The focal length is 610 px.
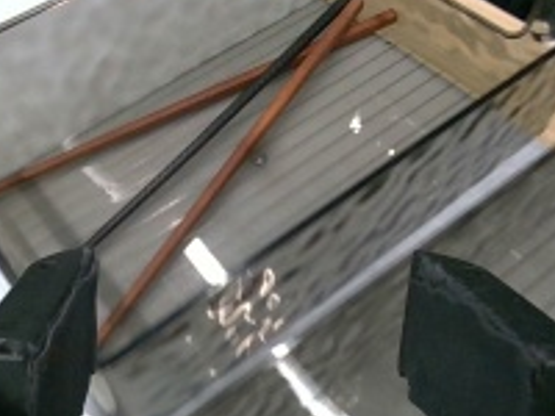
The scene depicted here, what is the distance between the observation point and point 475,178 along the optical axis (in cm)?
29.3

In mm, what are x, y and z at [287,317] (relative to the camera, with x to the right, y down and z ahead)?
(3, 44, 240)

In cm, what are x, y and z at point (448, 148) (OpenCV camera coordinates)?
(6.1, -2.1, 23.4)

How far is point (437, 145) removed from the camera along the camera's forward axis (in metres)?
0.221

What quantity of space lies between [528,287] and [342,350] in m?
0.100

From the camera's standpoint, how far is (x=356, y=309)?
18.3 cm

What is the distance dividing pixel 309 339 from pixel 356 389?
0.073m

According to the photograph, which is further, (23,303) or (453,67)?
(453,67)

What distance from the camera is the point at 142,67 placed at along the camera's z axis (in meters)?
0.313

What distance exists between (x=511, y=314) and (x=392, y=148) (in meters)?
0.234

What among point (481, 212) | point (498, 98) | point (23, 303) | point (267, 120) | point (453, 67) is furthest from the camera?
point (453, 67)

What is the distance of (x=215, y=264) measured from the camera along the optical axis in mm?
266

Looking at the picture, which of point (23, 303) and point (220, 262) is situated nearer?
point (23, 303)

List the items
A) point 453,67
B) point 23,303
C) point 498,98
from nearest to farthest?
point 23,303 < point 498,98 < point 453,67

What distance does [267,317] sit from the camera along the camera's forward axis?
0.733 ft

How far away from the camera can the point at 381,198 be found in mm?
221

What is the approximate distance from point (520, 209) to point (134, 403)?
0.160 m

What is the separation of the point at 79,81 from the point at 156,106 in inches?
1.81

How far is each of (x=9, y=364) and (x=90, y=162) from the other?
24.7 centimetres

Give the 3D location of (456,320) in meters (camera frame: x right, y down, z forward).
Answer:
(0.025, 0.016, 0.087)

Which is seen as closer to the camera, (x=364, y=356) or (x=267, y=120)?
(x=364, y=356)

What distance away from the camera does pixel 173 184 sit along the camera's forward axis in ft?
0.956

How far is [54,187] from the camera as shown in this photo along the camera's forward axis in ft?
0.945
